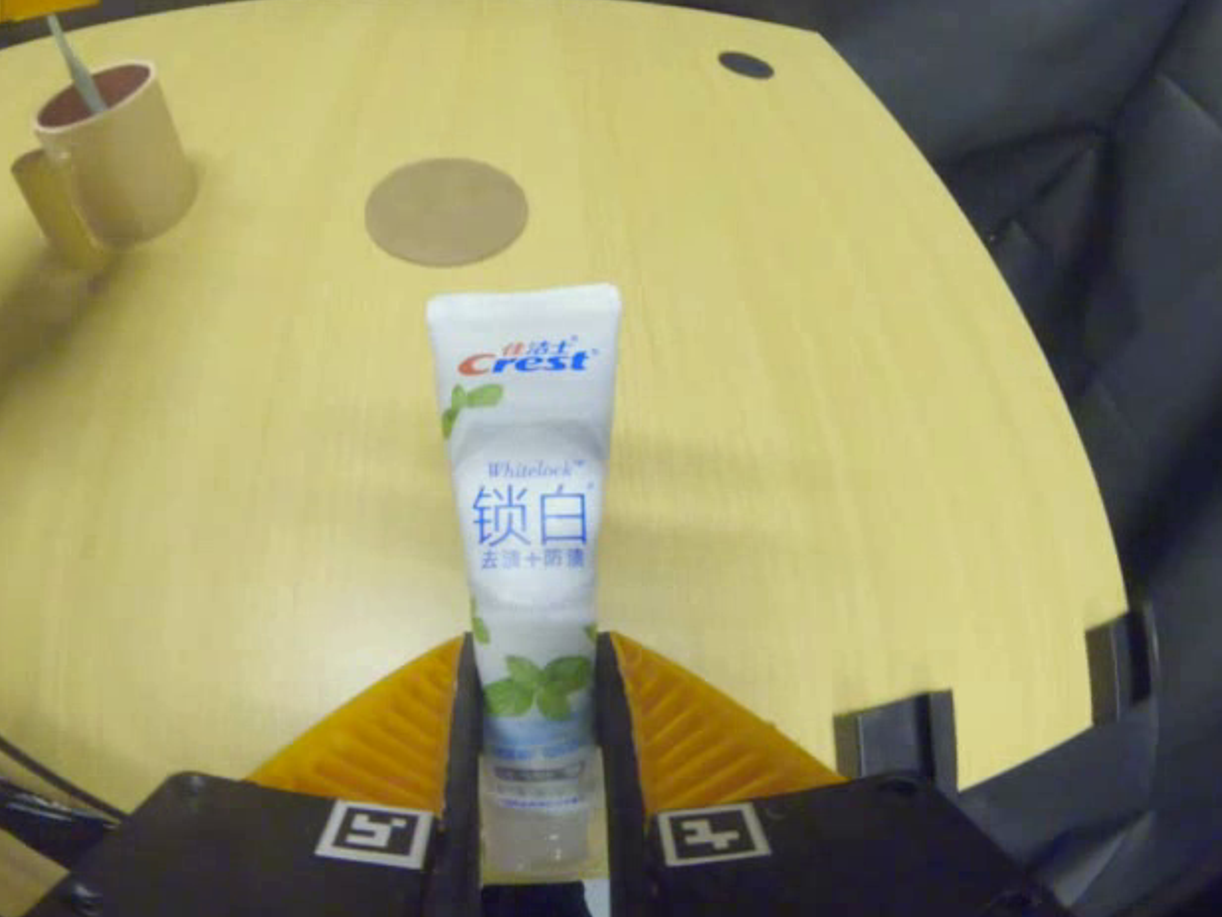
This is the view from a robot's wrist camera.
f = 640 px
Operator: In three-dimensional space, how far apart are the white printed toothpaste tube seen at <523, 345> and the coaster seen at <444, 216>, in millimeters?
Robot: 204mm
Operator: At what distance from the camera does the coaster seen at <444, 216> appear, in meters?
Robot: 0.306m
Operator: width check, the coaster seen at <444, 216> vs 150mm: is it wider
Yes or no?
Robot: No
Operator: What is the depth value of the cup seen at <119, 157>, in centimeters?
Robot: 24.5cm
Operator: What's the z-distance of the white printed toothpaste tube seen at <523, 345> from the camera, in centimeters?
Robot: 12.4cm
